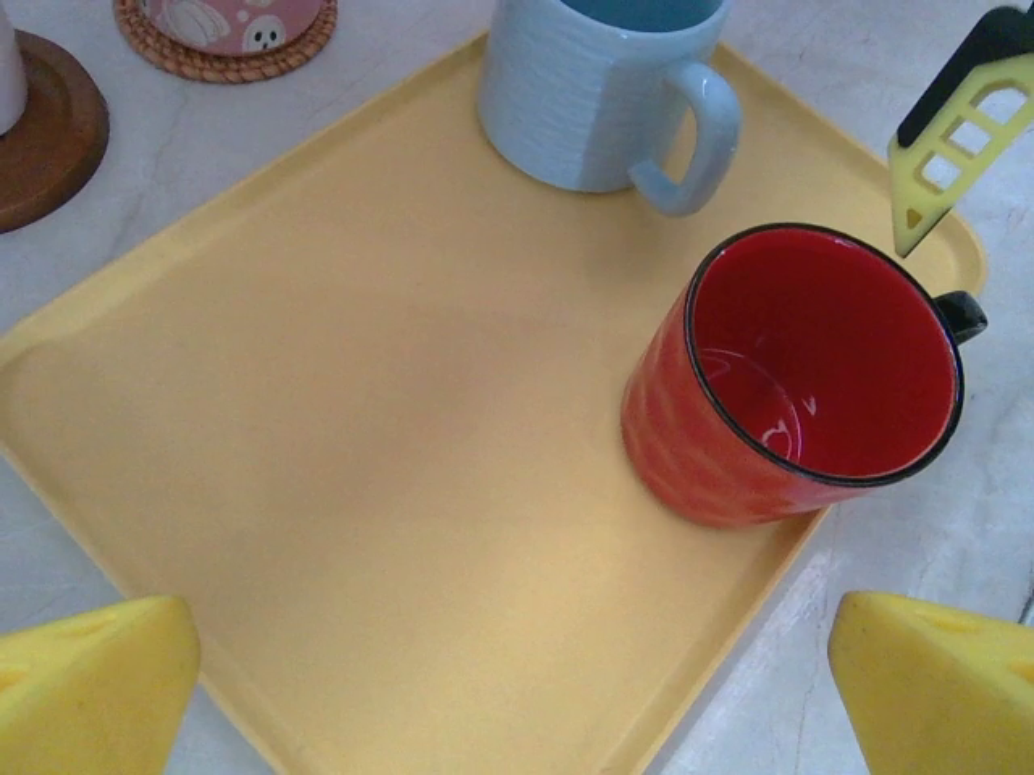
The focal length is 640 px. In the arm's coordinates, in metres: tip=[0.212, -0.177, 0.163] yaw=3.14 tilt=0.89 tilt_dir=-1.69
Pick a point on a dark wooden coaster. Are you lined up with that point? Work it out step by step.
Dark wooden coaster: pixel (52, 152)
Where the gripper would land if lowered vertically: (455, 657)
Gap right in the image ~ -0.177 m
Gap up in the image ~ 0.200 m
Image right, in the arm's axes = (cos(yaw), sin(yaw)) = (cos(3.14), sin(3.14)) = (-1.000, 0.002)
Image up, in the arm's axes = (-sin(yaw), cos(yaw)) = (-0.002, -1.000)
Move = gap right * image right + gap up * image up = -0.177 * (-1.000, 0.002) + 0.200 * (-0.002, -1.000) = (0.177, -0.200) m
New position = tip + move = (0.212, -0.177) + (0.177, -0.200) = (0.389, -0.377) m
Length of the move = sqrt(0.177**2 + (-0.200)**2) = 0.267 m
Lined up (within 0.02 m)? 0.267 >= 0.02, so no
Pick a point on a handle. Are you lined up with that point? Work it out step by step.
Handle: pixel (963, 315)
Where the gripper would land if lowered vertically: (455, 657)
Gap right in the image ~ 0.166 m
Gap up in the image ~ 0.103 m
Image right, in the arm's axes = (cos(yaw), sin(yaw)) = (cos(3.14), sin(3.14)) = (-1.000, 0.002)
Image up, in the arm's axes = (-sin(yaw), cos(yaw)) = (-0.002, -1.000)
Move = gap right * image right + gap up * image up = 0.166 * (-1.000, 0.002) + 0.103 * (-0.002, -1.000) = (-0.166, -0.103) m
New position = tip + move = (0.212, -0.177) + (-0.166, -0.103) = (0.046, -0.280) m
Length of the move = sqrt((-0.166)**2 + (-0.103)**2) = 0.195 m
Lined up (within 0.02 m)? 0.195 >= 0.02, so no
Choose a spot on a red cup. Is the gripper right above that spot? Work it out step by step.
Red cup: pixel (795, 386)
Where the gripper would land if lowered vertically: (455, 657)
Gap right in the image ~ 0.137 m
Gap up in the image ~ 0.101 m
Image right, in the arm's axes = (cos(yaw), sin(yaw)) = (cos(3.14), sin(3.14)) = (-1.000, 0.002)
Image up, in the arm's axes = (-sin(yaw), cos(yaw)) = (-0.002, -1.000)
Move = gap right * image right + gap up * image up = 0.137 * (-1.000, 0.002) + 0.101 * (-0.002, -1.000) = (-0.137, -0.101) m
New position = tip + move = (0.212, -0.177) + (-0.137, -0.101) = (0.075, -0.278) m
Length of the move = sqrt((-0.137)**2 + (-0.101)**2) = 0.170 m
Lined up (within 0.02 m)? 0.170 >= 0.02, so no
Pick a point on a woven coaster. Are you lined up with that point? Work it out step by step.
Woven coaster: pixel (196, 65)
Where the gripper would land if lowered vertically: (455, 657)
Gap right in the image ~ -0.131 m
Gap up in the image ~ 0.262 m
Image right, in the arm's axes = (cos(yaw), sin(yaw)) = (cos(3.14), sin(3.14)) = (-1.000, 0.002)
Image up, in the arm's axes = (-sin(yaw), cos(yaw)) = (-0.002, -1.000)
Move = gap right * image right + gap up * image up = -0.131 * (-1.000, 0.002) + 0.262 * (-0.002, -1.000) = (0.130, -0.262) m
New position = tip + move = (0.212, -0.177) + (0.130, -0.262) = (0.342, -0.439) m
Length of the move = sqrt(0.130**2 + (-0.262)**2) = 0.292 m
Lined up (within 0.02 m)? 0.292 >= 0.02, so no
